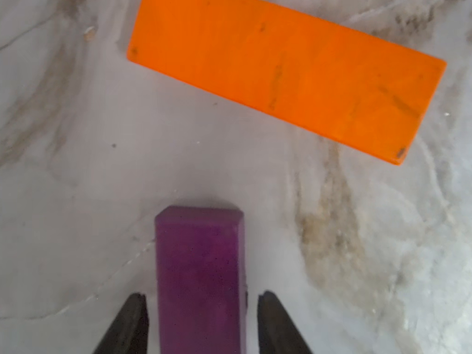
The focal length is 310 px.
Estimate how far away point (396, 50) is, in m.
0.079
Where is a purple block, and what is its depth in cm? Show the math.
Location: (201, 276)
Edge pixels: (158, 303), (246, 300)
Apparent size = sqrt((246 - 158)^2 + (303 - 300)^2) = 88 px
Physical size ≈ 2.5 cm
Depth = focal length * physical size / apparent size = 310 * 2.5 / 88 = 8.8 cm
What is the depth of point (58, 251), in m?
0.125
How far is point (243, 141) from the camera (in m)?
0.104
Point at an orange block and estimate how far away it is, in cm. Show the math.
Location: (337, 81)
Edge pixels: (138, 13), (424, 114)
Apparent size = sqrt((424 - 138)^2 + (114 - 13)^2) = 303 px
Physical size ≈ 8.2 cm
Depth = focal length * physical size / apparent size = 310 * 8.2 / 303 = 8.4 cm
